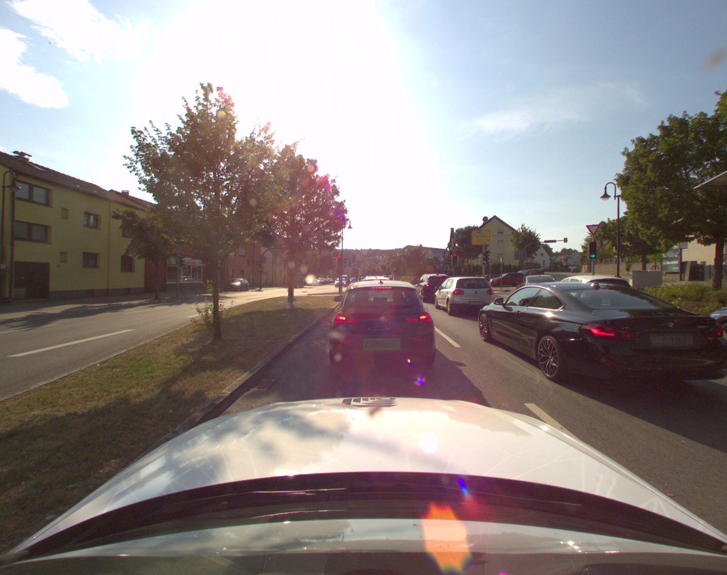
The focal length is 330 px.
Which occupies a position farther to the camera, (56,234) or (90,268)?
(90,268)

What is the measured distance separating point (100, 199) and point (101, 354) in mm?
22777

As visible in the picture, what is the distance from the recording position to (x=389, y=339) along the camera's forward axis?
5070 mm

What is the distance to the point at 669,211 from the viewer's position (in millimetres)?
11978

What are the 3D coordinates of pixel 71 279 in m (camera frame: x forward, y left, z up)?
(21.30, 18.98, 0.56)

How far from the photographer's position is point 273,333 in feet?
26.4

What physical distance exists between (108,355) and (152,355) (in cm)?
141

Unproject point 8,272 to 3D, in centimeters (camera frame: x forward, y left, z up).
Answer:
(1744, 1888, 78)

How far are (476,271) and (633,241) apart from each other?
107ft

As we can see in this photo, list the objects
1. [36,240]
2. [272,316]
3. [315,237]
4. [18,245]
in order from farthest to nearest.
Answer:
[36,240]
[18,245]
[315,237]
[272,316]

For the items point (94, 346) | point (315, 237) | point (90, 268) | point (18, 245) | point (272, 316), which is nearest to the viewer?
point (94, 346)

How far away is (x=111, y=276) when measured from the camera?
24.5m

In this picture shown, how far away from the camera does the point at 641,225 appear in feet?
44.8

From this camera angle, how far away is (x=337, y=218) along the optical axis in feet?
55.4

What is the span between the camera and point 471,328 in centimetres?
938

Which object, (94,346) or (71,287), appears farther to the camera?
(71,287)

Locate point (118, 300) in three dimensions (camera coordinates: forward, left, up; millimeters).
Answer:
(21673, 16163, -841)

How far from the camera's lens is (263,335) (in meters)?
7.83

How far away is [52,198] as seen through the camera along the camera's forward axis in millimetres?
19681

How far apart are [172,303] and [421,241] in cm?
4874

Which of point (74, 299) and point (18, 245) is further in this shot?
point (74, 299)

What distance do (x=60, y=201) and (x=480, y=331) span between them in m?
25.7

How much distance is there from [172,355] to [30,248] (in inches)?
799
